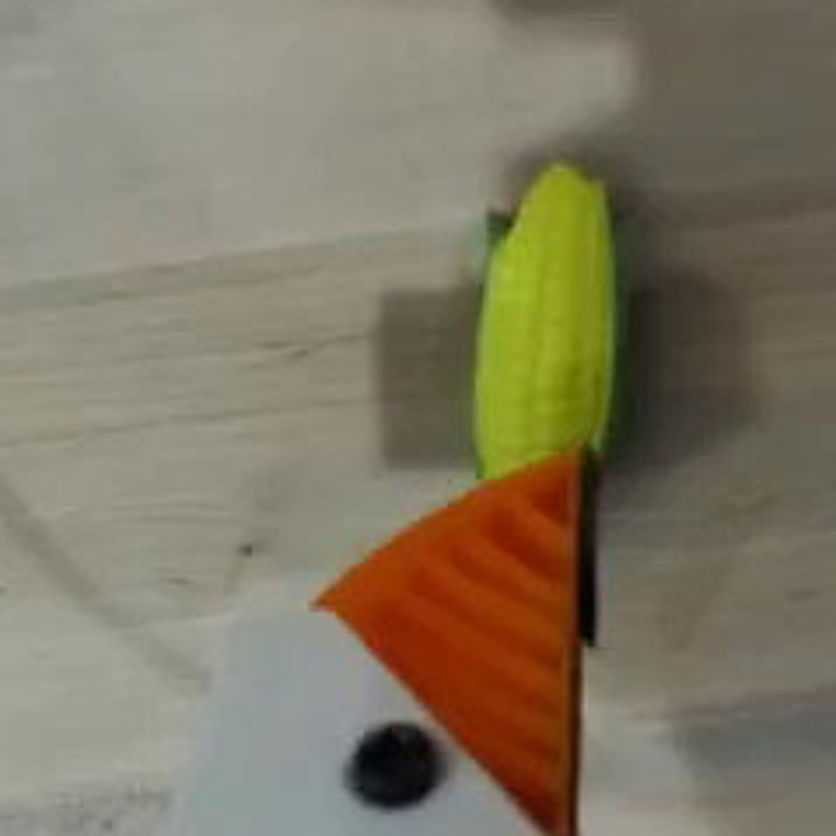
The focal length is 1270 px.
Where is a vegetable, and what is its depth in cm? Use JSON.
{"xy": [543, 323], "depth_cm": 28.2}
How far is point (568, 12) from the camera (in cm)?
29.8
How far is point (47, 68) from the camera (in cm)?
29.8
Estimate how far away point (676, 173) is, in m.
0.307
